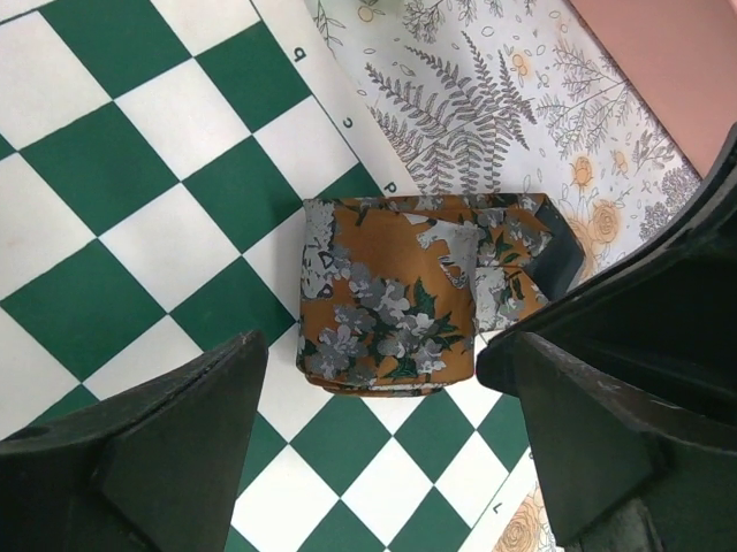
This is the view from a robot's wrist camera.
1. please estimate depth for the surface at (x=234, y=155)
8.3 inches
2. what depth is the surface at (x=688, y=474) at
2.3 inches
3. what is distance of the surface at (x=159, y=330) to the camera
7.5 inches
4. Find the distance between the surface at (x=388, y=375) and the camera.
7.2 inches
